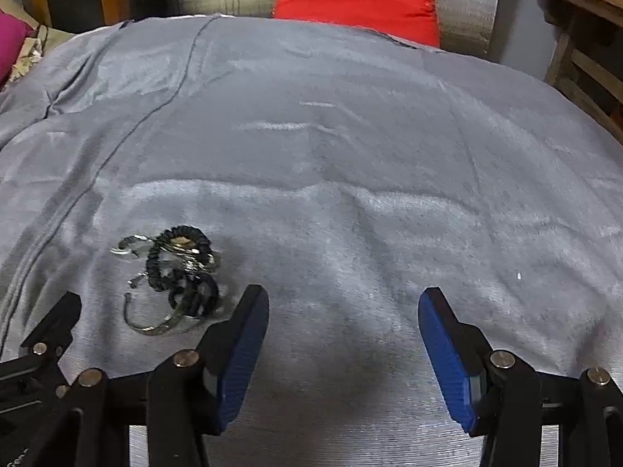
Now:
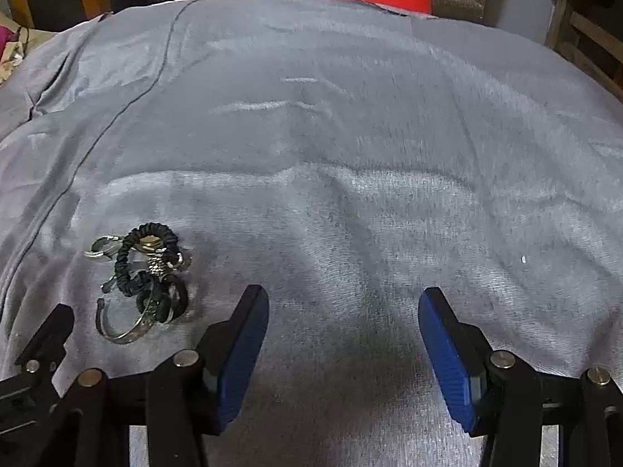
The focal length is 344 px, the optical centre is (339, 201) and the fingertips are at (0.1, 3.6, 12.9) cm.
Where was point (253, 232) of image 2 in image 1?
[279, 240]
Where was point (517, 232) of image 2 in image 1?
[514, 251]
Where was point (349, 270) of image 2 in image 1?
[369, 276]
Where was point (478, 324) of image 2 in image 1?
[477, 324]
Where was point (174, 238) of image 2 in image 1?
[206, 241]
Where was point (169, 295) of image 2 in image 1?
[200, 292]
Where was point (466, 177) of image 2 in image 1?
[470, 202]
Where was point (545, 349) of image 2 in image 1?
[539, 352]
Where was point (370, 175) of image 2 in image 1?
[386, 196]
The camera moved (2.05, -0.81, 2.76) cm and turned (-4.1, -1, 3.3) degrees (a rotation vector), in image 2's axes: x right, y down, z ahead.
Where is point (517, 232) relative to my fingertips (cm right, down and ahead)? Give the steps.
Match in image 1: (514, 251)
Lens distortion: too large to triangulate
Depth by eye: about 23.3 cm
Right of the camera: about 13.4 cm
Down from the camera: about 2.3 cm
From the fingertips = (right, down, depth) - fingertips = (13.4, 2.3, 23.3) - (0.1, 3.6, 12.9) = (13.3, -1.3, 10.4) cm
Between the fingers? no
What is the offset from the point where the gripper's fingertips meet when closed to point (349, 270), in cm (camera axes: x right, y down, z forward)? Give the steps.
Match in image 1: (369, 276)
Lens distortion: small
Without the rotation = (369, 276) rotated by (4.1, 1, -3.3) degrees = (378, 249)
Shift in x = 378 - 349 = 29 px
Pixels from centre = 378 - 339 = 39 px
Depth = (focal length * move right - pixels from centre * move ahead) / shift = (344 * 2.05 - 39 * 2.76) / 29 = (705.2 - 107.64) / 29 = 597.56 / 29 = 20.6 cm
Right of the camera = (x - centre x) * depth / focal length = (349 - 339) * 20.6 / 344 = 0.6 cm
Down from the camera = (y - centre y) * depth / focal length = (270 - 201) * 20.6 / 344 = 4.1 cm
From the fingertips = (right, down, depth) - fingertips = (0.6, 4.1, 20.6) - (0.1, 3.6, 12.9) = (0.5, 0.5, 7.7) cm
Between the fingers? no
